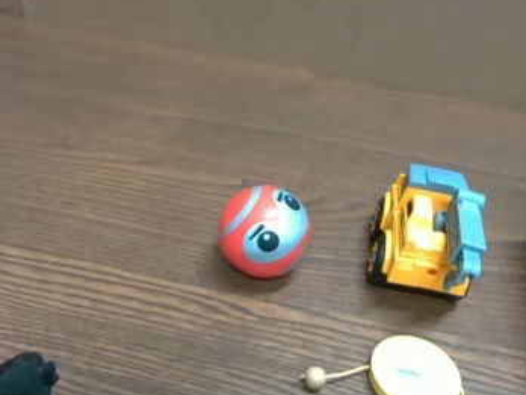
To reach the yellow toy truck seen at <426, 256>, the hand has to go right.
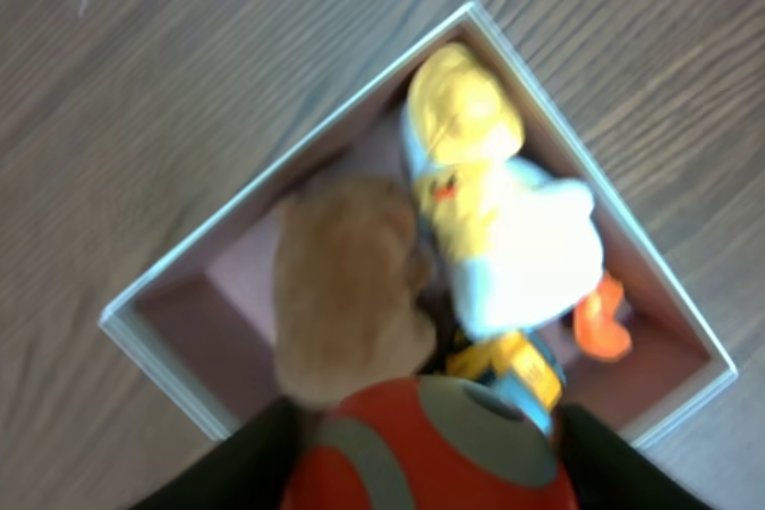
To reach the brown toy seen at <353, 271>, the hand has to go left.
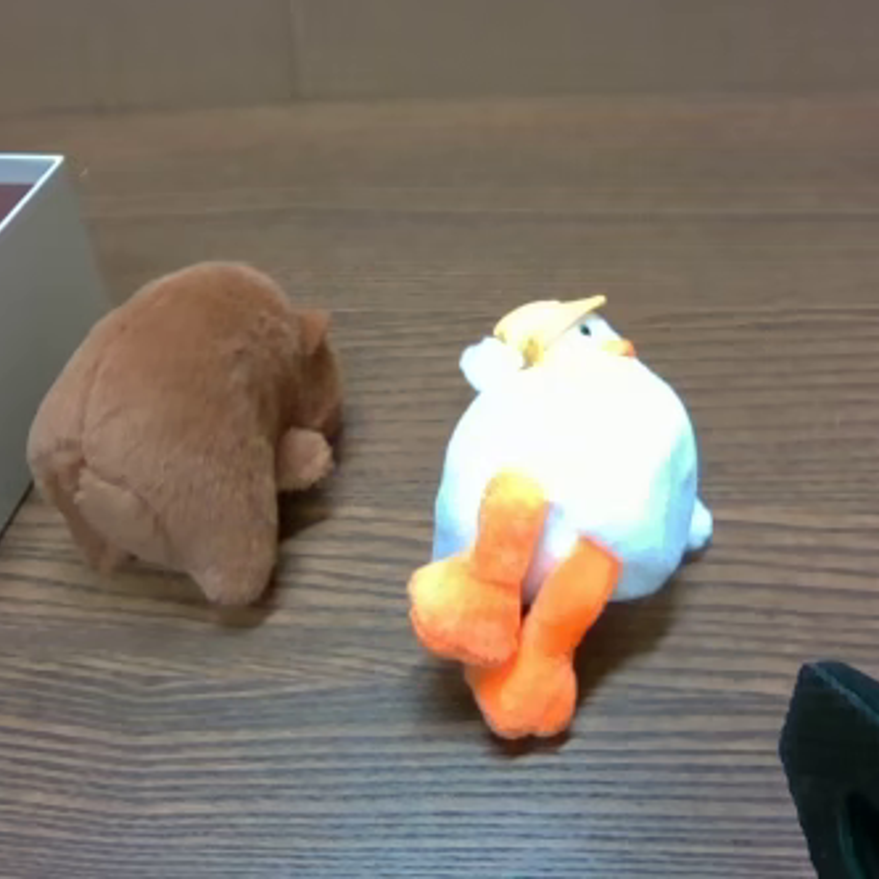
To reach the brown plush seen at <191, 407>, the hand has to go left.
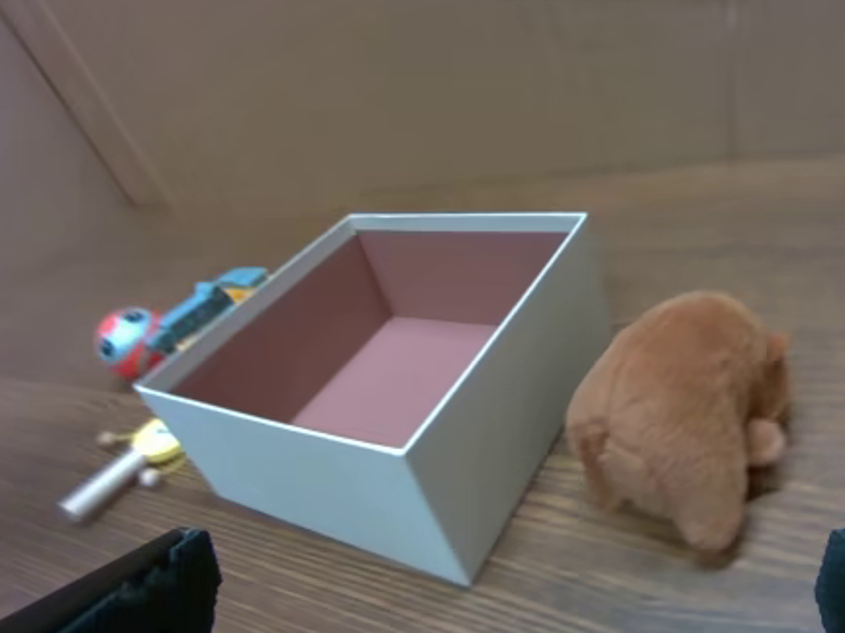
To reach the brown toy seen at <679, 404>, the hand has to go right.
